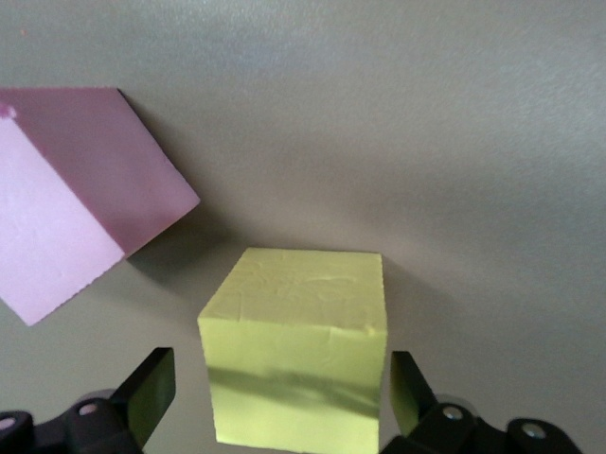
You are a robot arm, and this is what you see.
Side of the pink block located at (91, 188) with respect to the end effector: left or right? Left!
Relative to the claw's center line in the wrist camera, how far up or down is the yellow block located at (294, 325)? That's 1.4in up, gripper frame.
